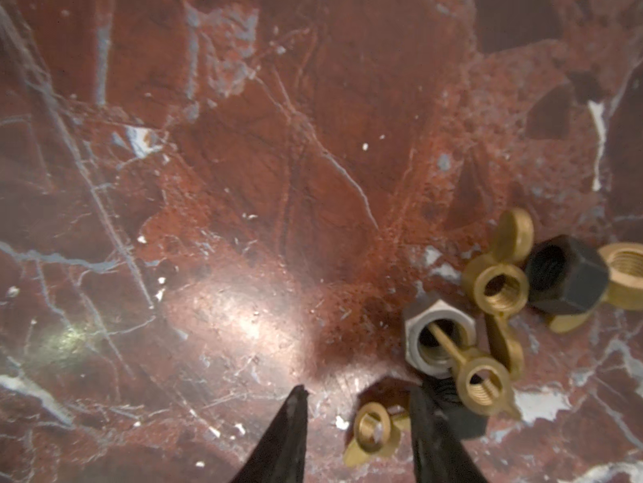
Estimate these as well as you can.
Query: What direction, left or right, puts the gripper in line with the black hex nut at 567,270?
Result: Right
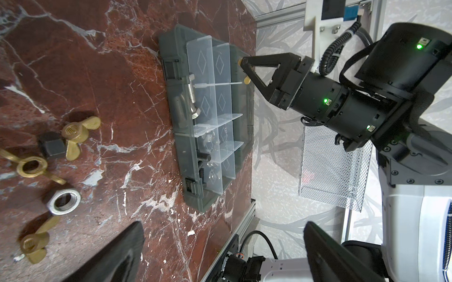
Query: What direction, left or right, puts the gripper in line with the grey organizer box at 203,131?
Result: Left
